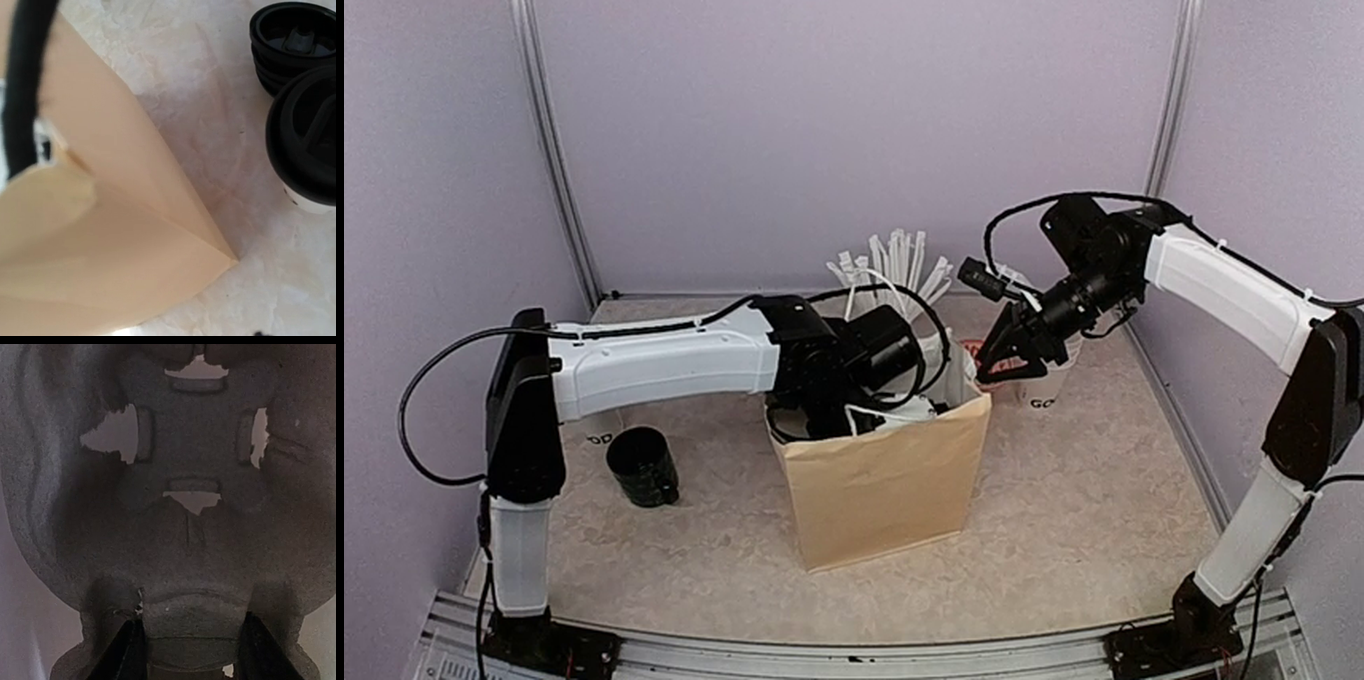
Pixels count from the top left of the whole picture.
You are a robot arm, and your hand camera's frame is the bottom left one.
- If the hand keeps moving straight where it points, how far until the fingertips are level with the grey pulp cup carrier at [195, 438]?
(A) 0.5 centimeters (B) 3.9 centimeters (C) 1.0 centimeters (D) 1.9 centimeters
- (B) 3.9 centimeters
